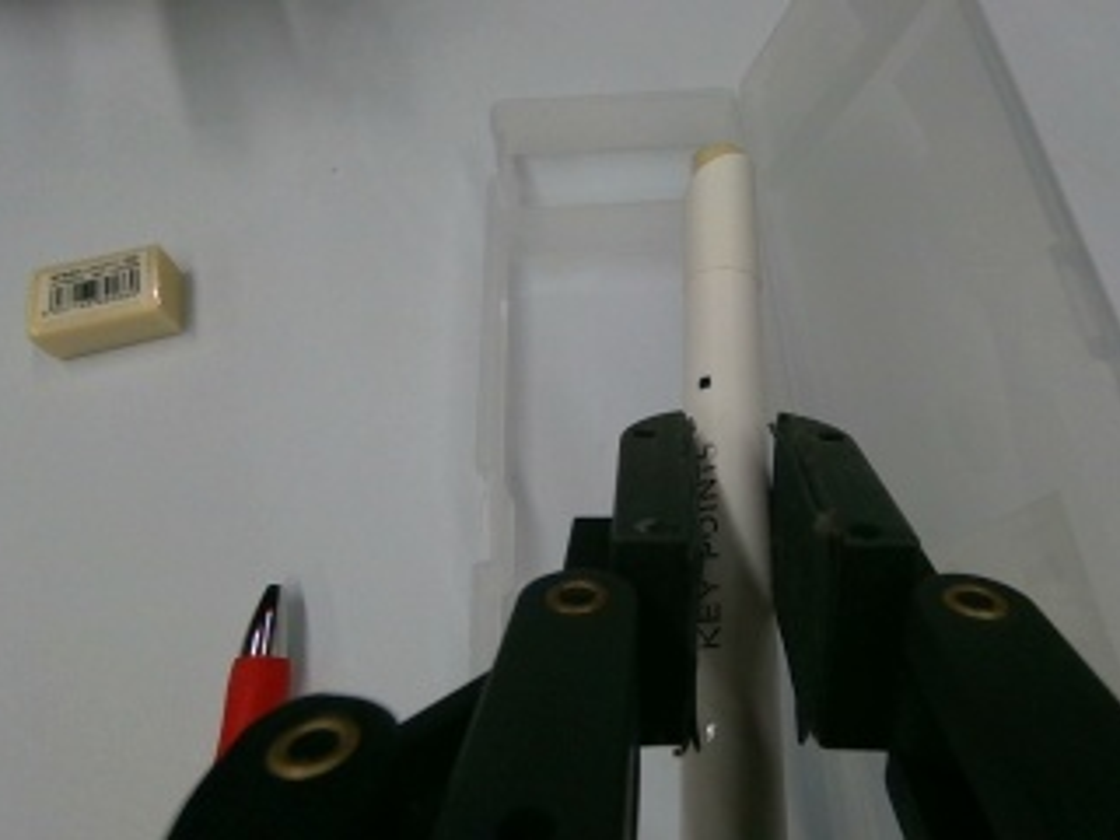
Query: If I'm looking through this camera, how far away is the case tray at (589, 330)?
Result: 207 mm from the camera.
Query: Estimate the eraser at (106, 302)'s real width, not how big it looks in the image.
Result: Around 26 mm across.
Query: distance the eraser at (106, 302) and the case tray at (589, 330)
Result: Somewhere around 126 mm.
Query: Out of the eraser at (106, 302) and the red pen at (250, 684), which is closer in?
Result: Going with the red pen.
